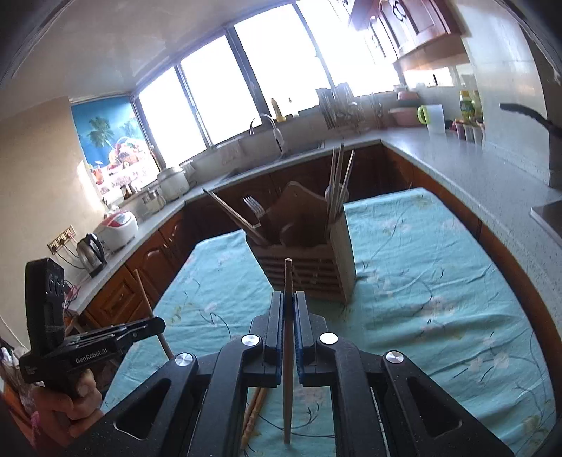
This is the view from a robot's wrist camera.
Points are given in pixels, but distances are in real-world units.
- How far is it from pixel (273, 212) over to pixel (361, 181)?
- 102.4 centimetres
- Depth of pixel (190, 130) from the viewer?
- 189.2 centimetres
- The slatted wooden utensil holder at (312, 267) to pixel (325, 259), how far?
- 3.0 centimetres
